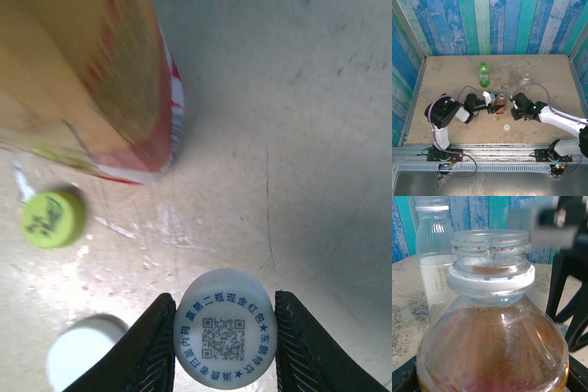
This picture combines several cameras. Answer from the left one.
> How wide is the yellow-green cap seen at 53,219, for grasping purposes?
A. 32 millimetres
B. 18 millimetres
C. 58 millimetres
A
> how far is it the yellow-green cap seen at 53,219 to the printed white cap seen at 225,340
A. 232 millimetres
B. 119 millimetres
B
